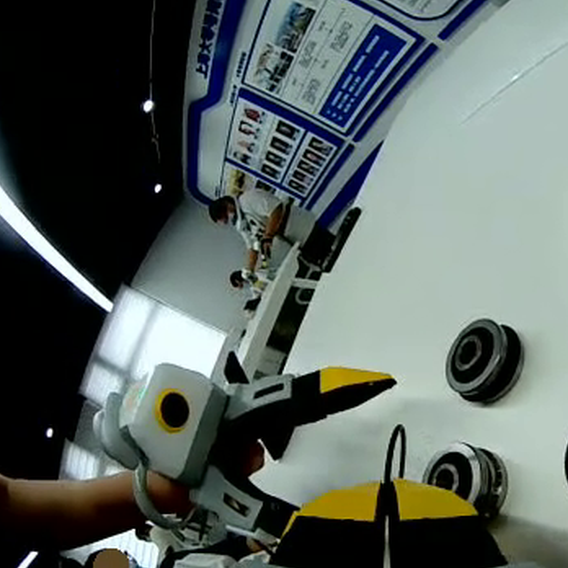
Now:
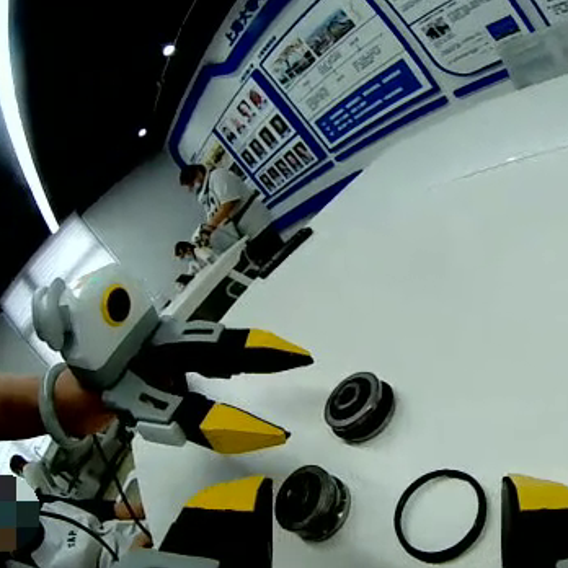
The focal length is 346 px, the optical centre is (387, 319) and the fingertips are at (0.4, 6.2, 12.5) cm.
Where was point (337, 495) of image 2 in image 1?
[490, 468]
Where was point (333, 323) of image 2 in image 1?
[422, 292]
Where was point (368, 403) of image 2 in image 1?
[494, 354]
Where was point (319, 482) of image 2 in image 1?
[466, 459]
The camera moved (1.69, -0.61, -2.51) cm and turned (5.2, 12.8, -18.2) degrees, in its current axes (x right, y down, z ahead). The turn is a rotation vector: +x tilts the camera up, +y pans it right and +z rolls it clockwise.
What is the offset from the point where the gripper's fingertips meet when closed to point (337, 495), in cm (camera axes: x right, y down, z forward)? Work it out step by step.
Match in image 1: (490, 468)
Lens distortion: too large to triangulate
Depth by eye ≈ 16.2 cm
Right of the camera ≈ -2.6 cm
Down from the camera ≈ 9.2 cm
Offset = (right, down, depth) - fingertips = (-2.6, 9.2, 16.2) - (0.4, 6.2, 12.5) = (-3.0, 3.0, 3.7) cm
Would closing now pinch that exact spot? no
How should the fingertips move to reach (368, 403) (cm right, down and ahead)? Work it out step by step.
Match in image 1: (494, 354)
Lens distortion: too large to triangulate
Depth by eye ≈ 19.0 cm
Right of the camera = (x - centre x) · depth / focal length = (368 - 387) · 19.0 / 346 = -1.0 cm
Down from the camera = (y - centre y) · depth / focal length = (403 - 319) · 19.0 / 346 = 4.6 cm
Offset = (right, down, depth) - fingertips = (-1.0, 4.6, 19.0) - (0.4, 6.2, 12.5) = (-1.4, -1.6, 6.5) cm
Would closing now pinch that exact spot? no
